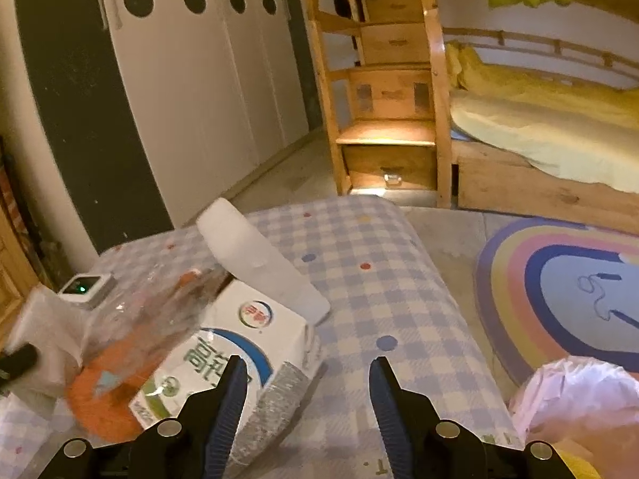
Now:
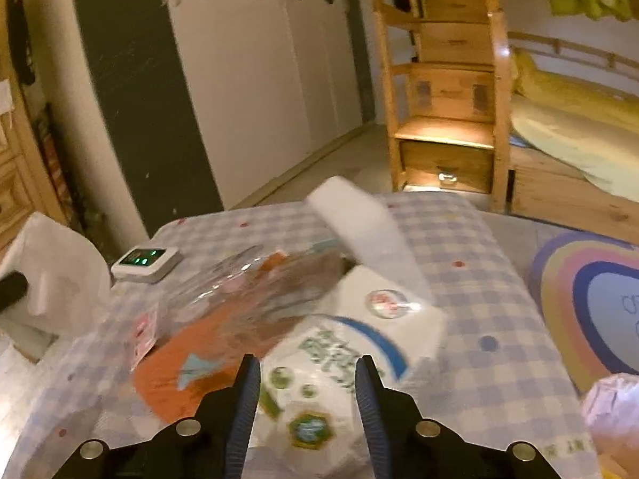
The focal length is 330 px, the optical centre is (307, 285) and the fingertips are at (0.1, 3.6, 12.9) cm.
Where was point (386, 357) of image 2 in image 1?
[254, 364]
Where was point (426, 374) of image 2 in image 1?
[292, 378]
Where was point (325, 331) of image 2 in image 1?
[205, 343]
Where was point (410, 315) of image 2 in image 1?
[274, 323]
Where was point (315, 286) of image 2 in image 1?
[201, 302]
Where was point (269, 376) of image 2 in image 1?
[160, 386]
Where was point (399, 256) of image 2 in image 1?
[276, 267]
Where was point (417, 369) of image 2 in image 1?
[281, 373]
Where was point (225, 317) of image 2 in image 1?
[137, 336]
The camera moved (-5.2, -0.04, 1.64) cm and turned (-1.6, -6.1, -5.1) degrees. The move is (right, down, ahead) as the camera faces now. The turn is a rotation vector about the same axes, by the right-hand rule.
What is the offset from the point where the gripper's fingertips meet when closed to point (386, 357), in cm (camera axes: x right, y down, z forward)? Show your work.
Match in image 1: (254, 364)
Lens distortion: small
With the camera's turn undone = (254, 364) rotated by (1.6, 6.1, 5.1) degrees = (283, 350)
Disparity in x = 283 − 386 = -103 px
Pixels from centre = 283 − 307 = -24 px
Depth = (focal length × move right − pixels from centre × move ahead) ÷ disparity = (330 × (-5.2) − (-24) × 1.64) ÷ (-103) = (-1716 − (-39.36)) ÷ (-103) = -1676.64 ÷ (-103) = 16.3 cm
Right of the camera ≈ 4.1 cm
Down from the camera ≈ 3.7 cm
Offset = (right, down, depth) − fingertips = (4.1, 3.7, 16.3) − (0.1, 3.6, 12.9) = (4.0, 0.1, 3.4) cm
Between the fingers? no
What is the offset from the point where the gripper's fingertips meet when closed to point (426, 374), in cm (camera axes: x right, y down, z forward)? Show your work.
Match in image 1: (292, 378)
Lens distortion: too large to triangulate
Depth by eye ≈ 14.9 cm
Right of the camera ≈ 5.8 cm
Down from the camera ≈ 4.3 cm
Offset = (right, down, depth) − fingertips = (5.8, 4.3, 14.9) − (0.1, 3.6, 12.9) = (5.7, 0.7, 2.0) cm
Between the fingers? no
